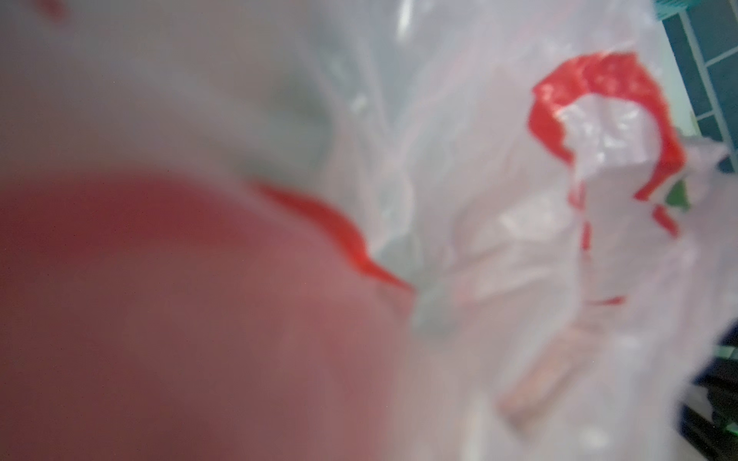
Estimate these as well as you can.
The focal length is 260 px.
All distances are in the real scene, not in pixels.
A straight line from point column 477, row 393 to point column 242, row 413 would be 12 centimetres long.
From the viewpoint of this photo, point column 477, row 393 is 14 centimetres away.
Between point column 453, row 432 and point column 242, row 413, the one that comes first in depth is point column 242, row 413.
